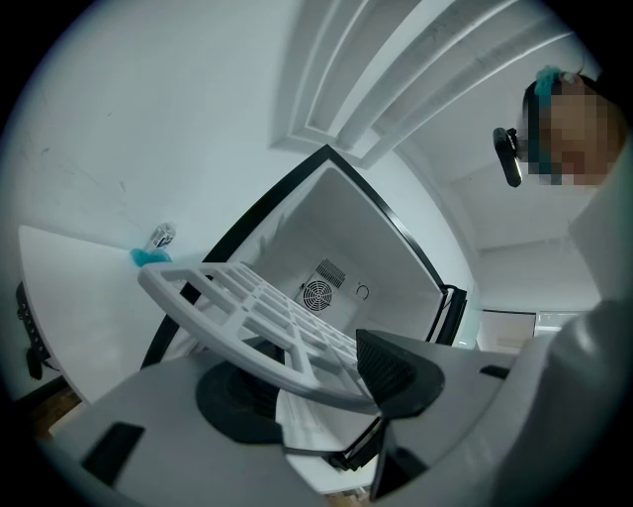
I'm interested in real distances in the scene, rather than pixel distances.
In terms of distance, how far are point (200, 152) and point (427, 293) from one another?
0.84 meters

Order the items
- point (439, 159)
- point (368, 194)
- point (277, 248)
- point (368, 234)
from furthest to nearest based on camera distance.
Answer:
point (439, 159), point (277, 248), point (368, 234), point (368, 194)

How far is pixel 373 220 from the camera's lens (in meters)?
0.25

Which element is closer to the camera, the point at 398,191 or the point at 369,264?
the point at 369,264

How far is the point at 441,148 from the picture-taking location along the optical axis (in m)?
1.15

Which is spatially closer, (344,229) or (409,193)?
(344,229)

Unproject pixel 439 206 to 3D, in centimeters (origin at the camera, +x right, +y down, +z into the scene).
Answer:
(135.0, -55.0, 135.3)

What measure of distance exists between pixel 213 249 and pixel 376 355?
175 millimetres

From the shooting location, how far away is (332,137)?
2.977ft

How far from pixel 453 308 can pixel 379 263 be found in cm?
20.4

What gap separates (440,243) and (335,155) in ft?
5.13

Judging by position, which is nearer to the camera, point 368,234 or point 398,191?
point 368,234

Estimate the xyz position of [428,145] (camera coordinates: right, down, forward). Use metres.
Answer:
(1.260, -1.269, 1.240)

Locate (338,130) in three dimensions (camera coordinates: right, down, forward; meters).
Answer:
(0.149, -0.934, 0.912)

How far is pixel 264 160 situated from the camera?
69.1cm

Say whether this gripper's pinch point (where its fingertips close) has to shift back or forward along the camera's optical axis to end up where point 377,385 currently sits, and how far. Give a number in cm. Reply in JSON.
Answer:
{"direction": "back", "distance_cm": 4.4}

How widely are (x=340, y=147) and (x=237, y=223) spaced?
1.09 metres

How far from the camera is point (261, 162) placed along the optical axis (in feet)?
2.24

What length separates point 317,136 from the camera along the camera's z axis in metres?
0.86

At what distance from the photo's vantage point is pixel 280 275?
0.37 m

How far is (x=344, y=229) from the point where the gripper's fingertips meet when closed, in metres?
0.24

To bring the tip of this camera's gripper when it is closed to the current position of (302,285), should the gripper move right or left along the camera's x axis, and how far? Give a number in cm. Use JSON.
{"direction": "left", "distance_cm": 5.1}

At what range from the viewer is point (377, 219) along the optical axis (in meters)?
0.24

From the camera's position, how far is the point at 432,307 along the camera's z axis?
28.3 cm

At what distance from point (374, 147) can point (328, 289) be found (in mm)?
967

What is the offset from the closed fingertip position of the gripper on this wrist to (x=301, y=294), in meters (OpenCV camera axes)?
(-0.053, 0.047, 0.264)

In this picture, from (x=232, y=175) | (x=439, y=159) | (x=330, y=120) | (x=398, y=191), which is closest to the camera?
(x=232, y=175)
